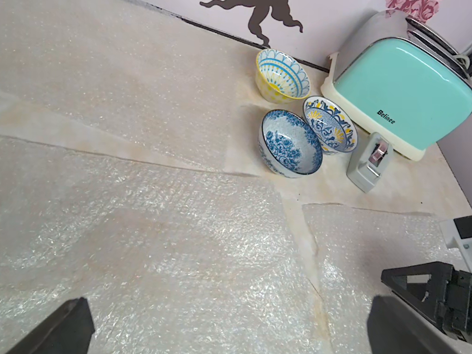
1. Distance the end effector must still advance to come level with the bubble wrap at (170, 244)?
[A] 0.11 metres
[B] 0.22 metres
B
2. Should the hand be moved left or right to match up with the bubble wrap at (170, 244)?
[A] right
[B] left
B
